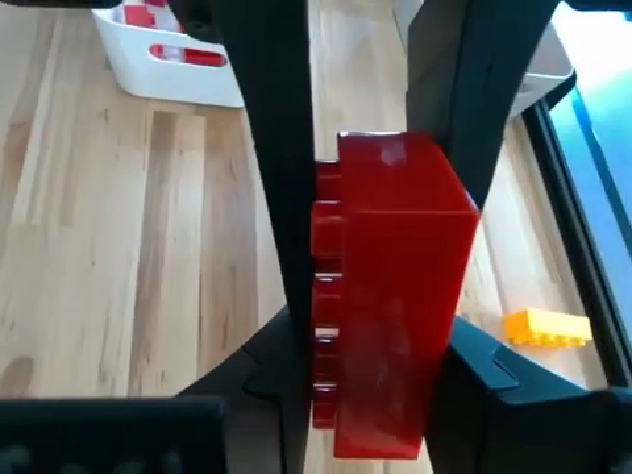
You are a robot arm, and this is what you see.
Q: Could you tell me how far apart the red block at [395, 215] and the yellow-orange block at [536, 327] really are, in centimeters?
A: Close to 35 centimeters.
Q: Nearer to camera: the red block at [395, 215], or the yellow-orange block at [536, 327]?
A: Closer: the red block
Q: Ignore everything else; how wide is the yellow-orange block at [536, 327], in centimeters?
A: About 3 centimeters.
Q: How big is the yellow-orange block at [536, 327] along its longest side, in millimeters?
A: around 72 millimeters
